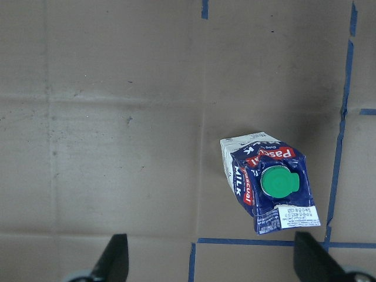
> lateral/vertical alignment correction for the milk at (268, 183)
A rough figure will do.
Centering the claw on the milk at (268, 183) means moving it 7 cm right and 0 cm up.
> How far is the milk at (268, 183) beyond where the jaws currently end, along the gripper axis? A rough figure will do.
Along the tool axis, the milk at (268, 183) sits beyond the tool tip by 11 cm.
